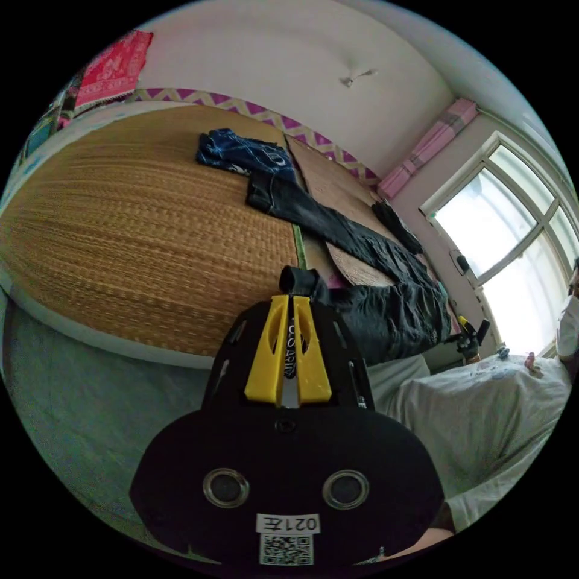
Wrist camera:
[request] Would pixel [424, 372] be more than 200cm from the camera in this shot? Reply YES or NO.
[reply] NO
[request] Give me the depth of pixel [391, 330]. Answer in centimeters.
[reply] 42.1cm
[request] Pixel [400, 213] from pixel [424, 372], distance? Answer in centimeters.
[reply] 213.5cm
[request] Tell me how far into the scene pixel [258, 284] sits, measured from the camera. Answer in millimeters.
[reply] 259mm
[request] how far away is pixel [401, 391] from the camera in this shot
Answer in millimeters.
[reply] 517mm
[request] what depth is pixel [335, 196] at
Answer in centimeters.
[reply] 77.6cm
